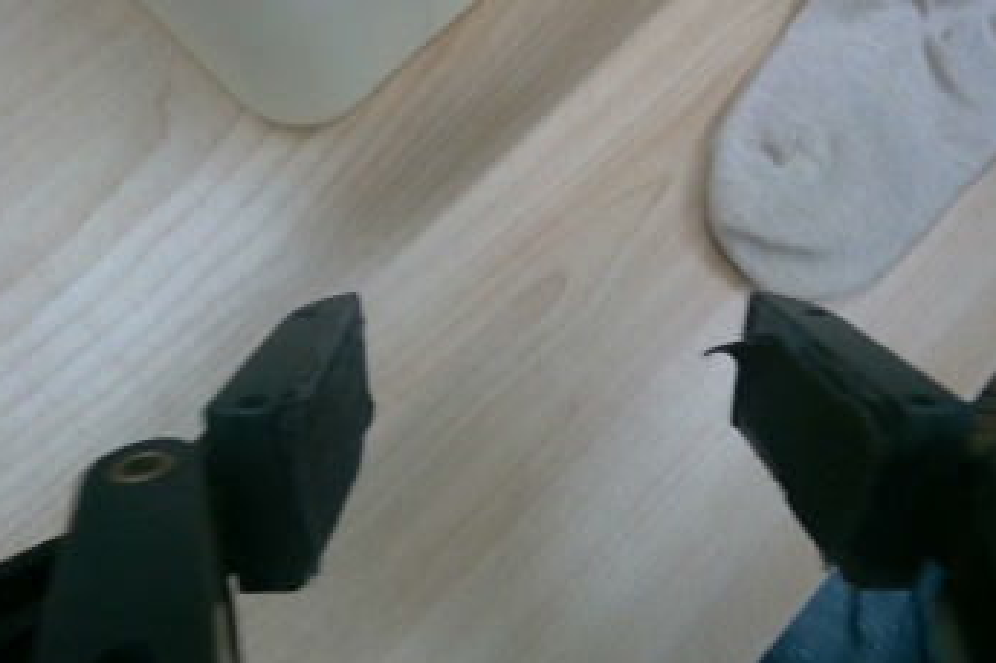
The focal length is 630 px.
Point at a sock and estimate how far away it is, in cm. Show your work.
Position in the image: (884, 105)
Edges: (783, 40), (974, 177)
Size in pixels = sqrt((974 - 783)^2 + (177 - 40)^2) = 235 px
Real size ≈ 8.3 cm
Depth = focal length * real size / size in pixels = 630 * 8.3 / 235 = 22.3 cm
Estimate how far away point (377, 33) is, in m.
0.18
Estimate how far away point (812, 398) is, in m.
0.08
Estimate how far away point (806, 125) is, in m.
0.22
